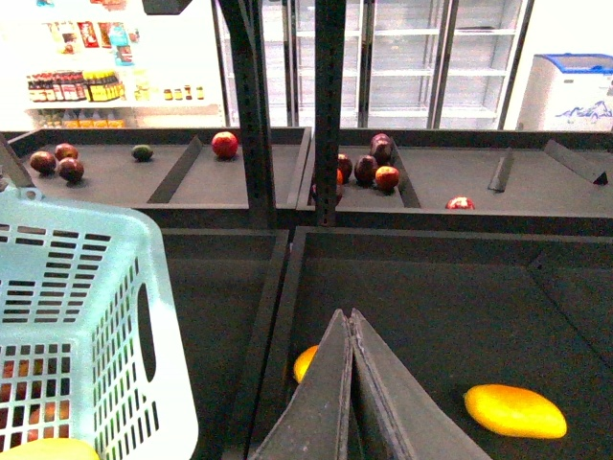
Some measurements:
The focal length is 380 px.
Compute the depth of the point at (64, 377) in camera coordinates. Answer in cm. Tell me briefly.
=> It's about 43.4 cm away.
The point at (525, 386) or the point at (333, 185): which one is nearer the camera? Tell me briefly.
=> The point at (525, 386) is closest.
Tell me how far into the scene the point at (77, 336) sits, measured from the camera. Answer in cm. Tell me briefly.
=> It's 46.5 cm away.
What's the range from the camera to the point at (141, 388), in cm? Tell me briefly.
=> Somewhere near 34.5 cm.
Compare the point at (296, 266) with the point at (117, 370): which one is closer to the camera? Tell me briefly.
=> The point at (117, 370) is nearer the lens.
